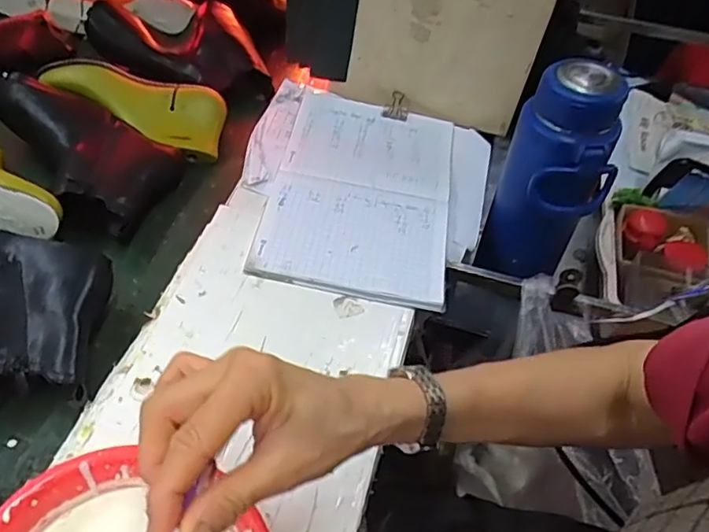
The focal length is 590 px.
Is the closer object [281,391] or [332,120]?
[281,391]

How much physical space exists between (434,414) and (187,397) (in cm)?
14.6

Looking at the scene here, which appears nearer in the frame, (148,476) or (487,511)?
(148,476)

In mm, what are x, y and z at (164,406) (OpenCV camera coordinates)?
(-95, 70, 290)

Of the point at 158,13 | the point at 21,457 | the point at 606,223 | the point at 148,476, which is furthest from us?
the point at 158,13

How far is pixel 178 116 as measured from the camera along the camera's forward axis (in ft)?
2.430

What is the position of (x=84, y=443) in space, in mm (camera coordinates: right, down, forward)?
(-218, 144, 465)

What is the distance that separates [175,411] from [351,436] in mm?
92

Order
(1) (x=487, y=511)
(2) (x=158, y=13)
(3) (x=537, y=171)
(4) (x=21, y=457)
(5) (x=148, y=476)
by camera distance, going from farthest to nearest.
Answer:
(2) (x=158, y=13) → (3) (x=537, y=171) → (1) (x=487, y=511) → (4) (x=21, y=457) → (5) (x=148, y=476)

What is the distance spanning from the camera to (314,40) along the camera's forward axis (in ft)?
2.685

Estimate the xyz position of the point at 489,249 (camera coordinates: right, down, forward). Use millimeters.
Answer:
(164, -21, 737)

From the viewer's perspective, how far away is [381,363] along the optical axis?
1.842ft

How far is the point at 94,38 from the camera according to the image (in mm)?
857

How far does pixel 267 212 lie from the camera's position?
25.91 inches

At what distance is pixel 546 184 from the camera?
622mm

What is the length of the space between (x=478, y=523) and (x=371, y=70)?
564mm

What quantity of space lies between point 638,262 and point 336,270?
14.03 inches

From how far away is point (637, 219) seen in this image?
2.528 feet

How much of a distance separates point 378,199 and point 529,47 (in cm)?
28.2

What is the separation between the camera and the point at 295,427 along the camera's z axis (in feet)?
0.977

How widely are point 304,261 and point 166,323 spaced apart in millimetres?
154

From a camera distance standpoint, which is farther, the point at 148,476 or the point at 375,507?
the point at 375,507

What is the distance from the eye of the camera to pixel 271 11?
936 millimetres
